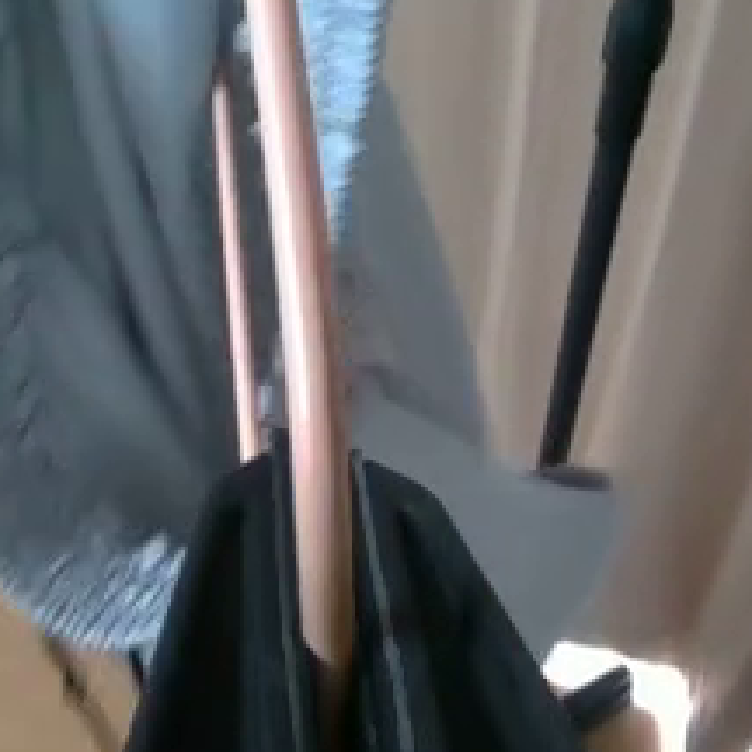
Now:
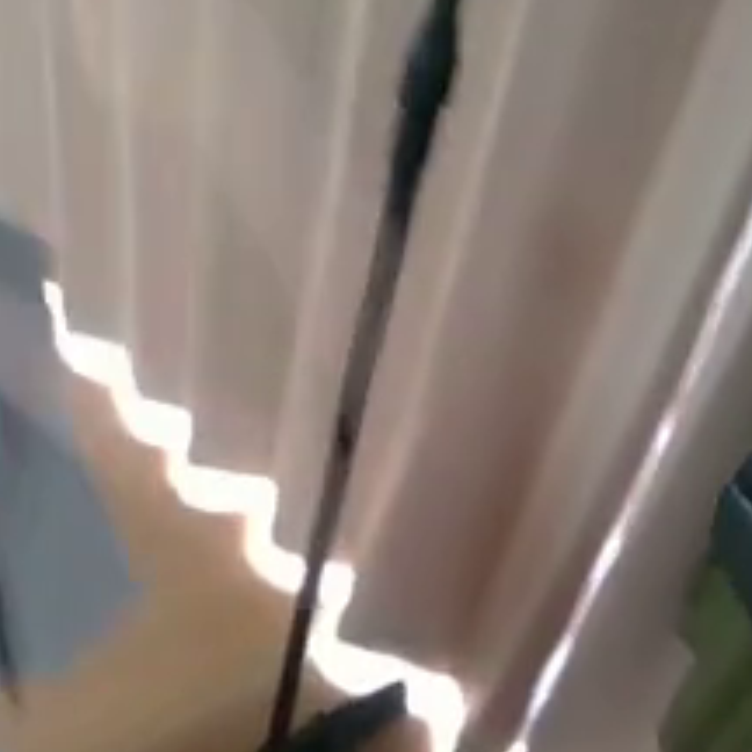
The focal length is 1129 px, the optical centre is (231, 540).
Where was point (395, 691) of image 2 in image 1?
[615, 681]
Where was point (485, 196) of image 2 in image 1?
[696, 151]
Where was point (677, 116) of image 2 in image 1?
out of view
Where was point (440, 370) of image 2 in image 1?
[652, 343]
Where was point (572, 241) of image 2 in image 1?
out of view
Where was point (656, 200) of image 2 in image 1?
out of view
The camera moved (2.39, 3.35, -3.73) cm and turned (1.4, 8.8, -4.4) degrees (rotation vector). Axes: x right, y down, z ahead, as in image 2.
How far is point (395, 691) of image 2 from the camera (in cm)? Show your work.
In image 1: (615, 681)
Lens distortion: small
With the camera's turn undone = (615, 681) rotated by (-1.4, -8.8, 4.4) degrees = (419, 725)
Parallax in y = 725 - 691 = 34 px
Pixels from centre = 725 - 540 = 185 px
Depth = (focal length × move down - pixels from centre × move ahead) / parallax = (1129 × 3.35 - 185 × (-3.73)) / 34 = (3782.15 - (-690.05)) / 34 = 4472.2 / 34 = 131.5 cm
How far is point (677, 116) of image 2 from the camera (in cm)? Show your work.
In image 1: out of view, so can't triangulate
Depth by eye ≈ 69.1 cm
